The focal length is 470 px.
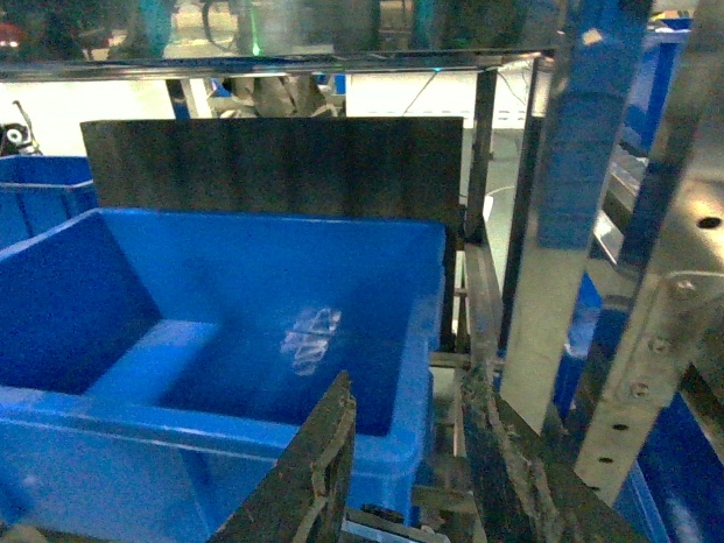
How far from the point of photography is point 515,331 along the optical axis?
1.042 ft

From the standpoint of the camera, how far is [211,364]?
586mm

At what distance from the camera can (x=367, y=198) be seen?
0.561 meters

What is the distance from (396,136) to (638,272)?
302 mm

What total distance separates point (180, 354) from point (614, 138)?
1.801ft

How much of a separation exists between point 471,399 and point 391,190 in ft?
1.559

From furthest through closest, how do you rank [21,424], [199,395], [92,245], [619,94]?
[92,245], [199,395], [21,424], [619,94]

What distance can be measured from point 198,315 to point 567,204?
21.40 inches

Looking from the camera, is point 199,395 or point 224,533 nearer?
point 224,533

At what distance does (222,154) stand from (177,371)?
0.895ft

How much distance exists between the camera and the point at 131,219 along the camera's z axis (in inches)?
24.29

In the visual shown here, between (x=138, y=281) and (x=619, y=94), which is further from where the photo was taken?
(x=138, y=281)

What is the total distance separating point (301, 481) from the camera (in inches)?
2.71

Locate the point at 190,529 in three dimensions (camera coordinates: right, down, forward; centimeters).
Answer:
(-12.4, 18.7, 33.5)

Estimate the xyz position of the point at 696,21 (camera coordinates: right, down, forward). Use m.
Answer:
(0.160, -0.120, 0.224)

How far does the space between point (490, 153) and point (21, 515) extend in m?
0.867

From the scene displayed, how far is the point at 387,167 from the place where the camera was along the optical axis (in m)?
0.541

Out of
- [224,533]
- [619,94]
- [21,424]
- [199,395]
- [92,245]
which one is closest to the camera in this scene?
[224,533]

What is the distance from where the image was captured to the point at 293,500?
66 mm

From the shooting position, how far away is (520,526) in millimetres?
69

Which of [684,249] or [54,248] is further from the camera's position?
[54,248]

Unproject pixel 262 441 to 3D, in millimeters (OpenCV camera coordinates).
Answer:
(-55, 95, 259)

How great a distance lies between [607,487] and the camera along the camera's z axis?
0.415m
